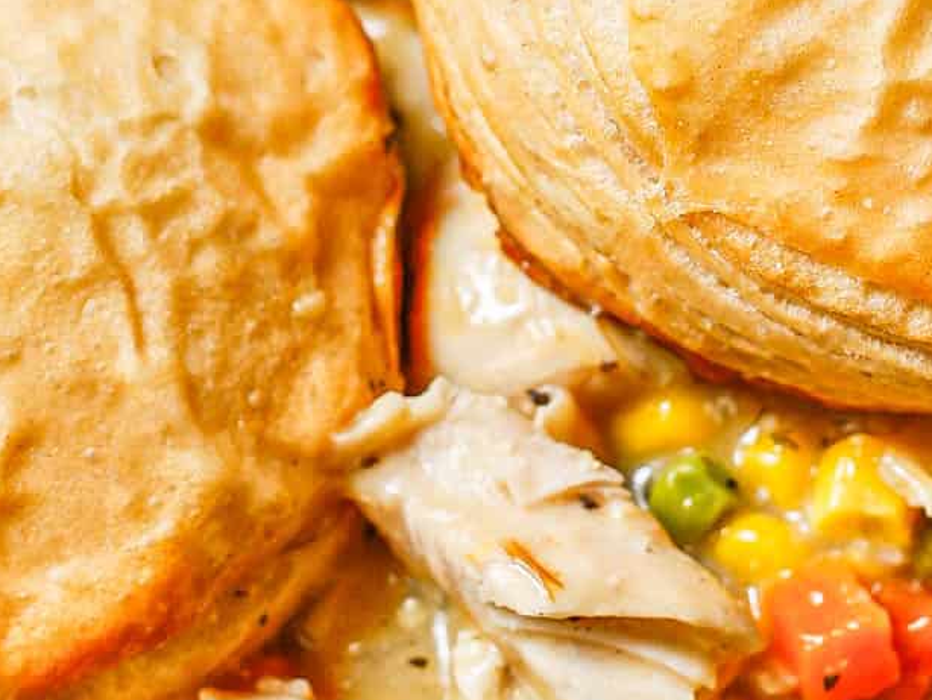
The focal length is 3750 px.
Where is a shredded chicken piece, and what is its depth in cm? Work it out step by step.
Pixel: (544, 556)
Edges: (369, 409), (708, 688)
Apparent size = sqrt((708 - 369)^2 + (688 - 409)^2) = 439 px
Real size: about 4.0 cm
Distance from the camera = focal length * real size / apparent size = 3750 * 4.0 / 439 = 34.2 cm
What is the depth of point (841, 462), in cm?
34.9
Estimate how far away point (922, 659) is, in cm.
34.7
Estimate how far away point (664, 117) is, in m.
0.309
